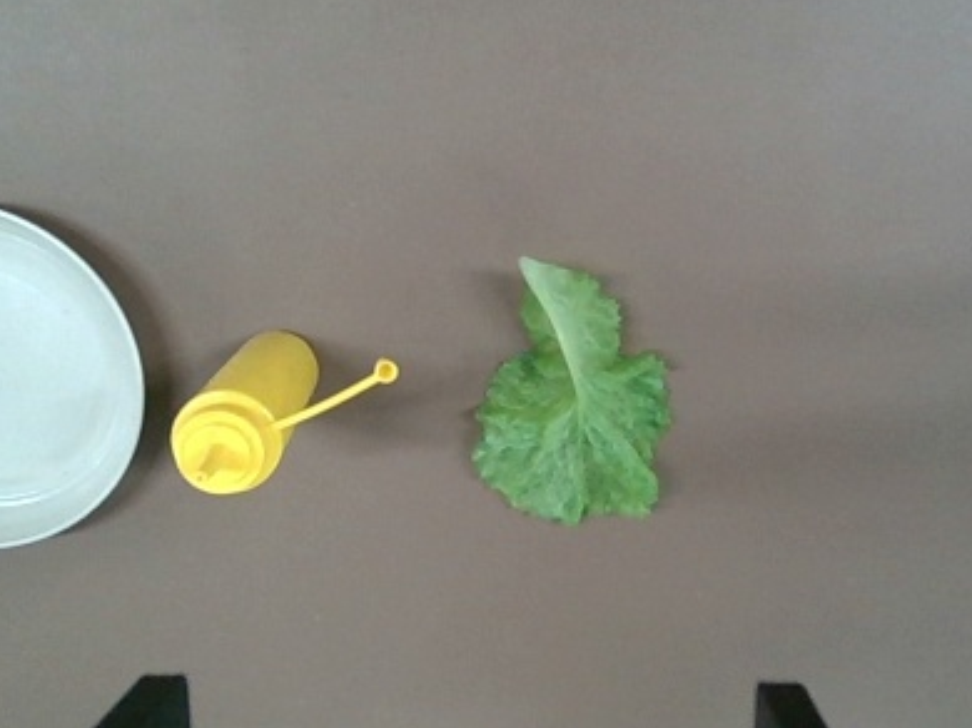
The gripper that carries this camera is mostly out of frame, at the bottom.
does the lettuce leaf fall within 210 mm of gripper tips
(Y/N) N
